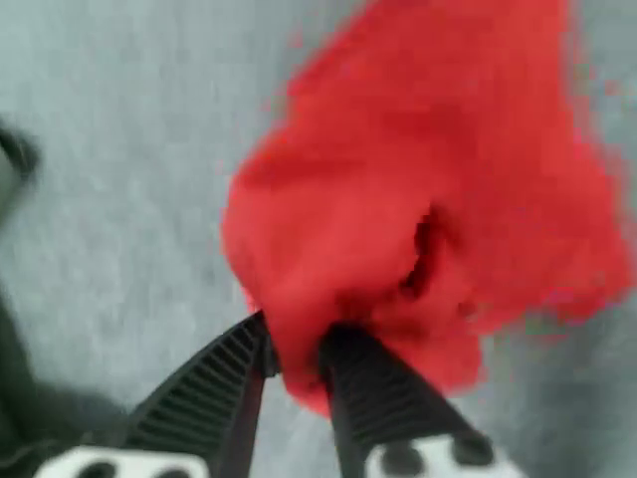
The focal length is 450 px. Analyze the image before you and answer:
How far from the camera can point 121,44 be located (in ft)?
0.594

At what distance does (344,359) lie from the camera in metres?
0.108

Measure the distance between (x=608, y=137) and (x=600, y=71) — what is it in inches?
1.03

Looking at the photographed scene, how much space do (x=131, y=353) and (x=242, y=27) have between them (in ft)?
0.537

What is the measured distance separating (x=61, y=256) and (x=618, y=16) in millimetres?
255

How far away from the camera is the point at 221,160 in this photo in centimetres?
19.5

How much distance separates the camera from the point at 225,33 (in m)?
0.182

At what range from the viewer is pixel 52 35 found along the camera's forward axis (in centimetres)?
18.2

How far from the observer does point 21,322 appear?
23.1 cm

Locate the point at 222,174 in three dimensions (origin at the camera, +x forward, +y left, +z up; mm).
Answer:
(196, 38, 26)

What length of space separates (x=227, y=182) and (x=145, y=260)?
0.180 feet

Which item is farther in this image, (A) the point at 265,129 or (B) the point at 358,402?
(A) the point at 265,129

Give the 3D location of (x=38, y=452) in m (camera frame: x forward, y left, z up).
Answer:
(0.229, 0.138, -0.110)

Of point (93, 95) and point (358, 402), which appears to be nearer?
point (358, 402)

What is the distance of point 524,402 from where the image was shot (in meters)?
0.209

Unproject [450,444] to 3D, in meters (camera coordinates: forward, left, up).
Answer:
(0.076, -0.024, -0.035)

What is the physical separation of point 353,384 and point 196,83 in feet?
0.467

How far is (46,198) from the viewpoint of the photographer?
205 millimetres

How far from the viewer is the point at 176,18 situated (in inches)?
7.11

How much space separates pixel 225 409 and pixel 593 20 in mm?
185

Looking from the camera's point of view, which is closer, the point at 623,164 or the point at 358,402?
the point at 358,402
